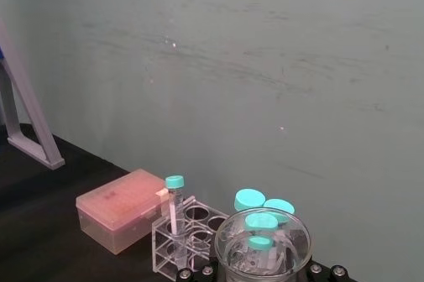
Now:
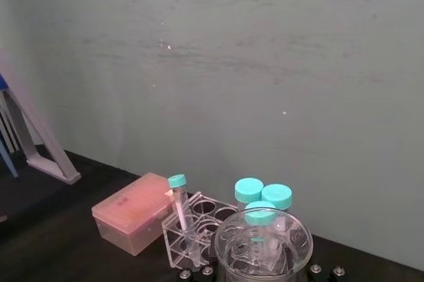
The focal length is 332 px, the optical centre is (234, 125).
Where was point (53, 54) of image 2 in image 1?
[50, 34]
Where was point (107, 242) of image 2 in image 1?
[86, 237]
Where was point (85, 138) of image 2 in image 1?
[70, 123]
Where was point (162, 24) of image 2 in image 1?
[171, 21]
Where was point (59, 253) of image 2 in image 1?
[33, 242]
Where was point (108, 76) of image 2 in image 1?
[105, 65]
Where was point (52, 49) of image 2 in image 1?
[51, 27]
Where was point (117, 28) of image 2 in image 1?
[123, 17]
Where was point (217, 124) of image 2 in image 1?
[211, 130]
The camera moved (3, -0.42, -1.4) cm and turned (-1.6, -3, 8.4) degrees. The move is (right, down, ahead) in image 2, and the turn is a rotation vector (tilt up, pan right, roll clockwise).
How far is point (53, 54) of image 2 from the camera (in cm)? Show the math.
In image 1: (50, 34)
Lens distortion: small
With the camera's turn undone = (50, 34) rotated by (1.6, 3, -8.4) degrees = (59, 53)
Parallax in x = 59 - 53 = 6 px, too small to triangulate
Estimated depth ~ 118.1 cm
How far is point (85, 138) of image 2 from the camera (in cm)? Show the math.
In image 1: (70, 123)
Lens distortion: small
With the camera's turn undone = (70, 123) rotated by (1.6, 3, -8.4) degrees = (92, 136)
Parallax in x = 92 - 85 = 7 px, too small to triangulate
Estimated depth ~ 125.6 cm
